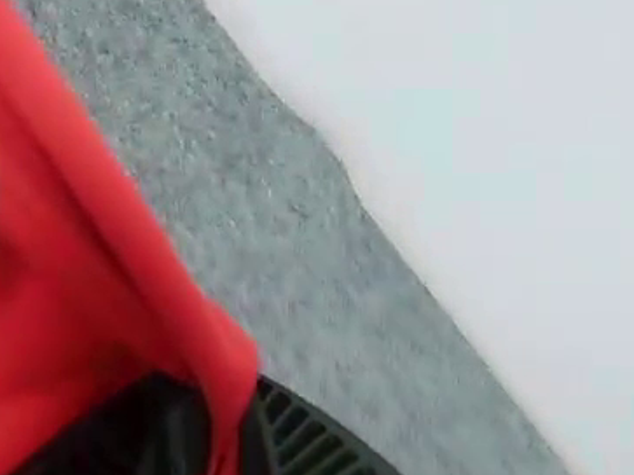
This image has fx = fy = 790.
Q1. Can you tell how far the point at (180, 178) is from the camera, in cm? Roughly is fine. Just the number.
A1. 30

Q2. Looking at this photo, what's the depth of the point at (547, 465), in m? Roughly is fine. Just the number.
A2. 0.46

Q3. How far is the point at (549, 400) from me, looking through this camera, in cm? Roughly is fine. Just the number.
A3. 44

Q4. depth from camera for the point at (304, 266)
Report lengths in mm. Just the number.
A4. 342

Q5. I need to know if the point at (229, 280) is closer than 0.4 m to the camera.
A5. Yes

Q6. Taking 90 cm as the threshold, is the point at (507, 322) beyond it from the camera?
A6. No

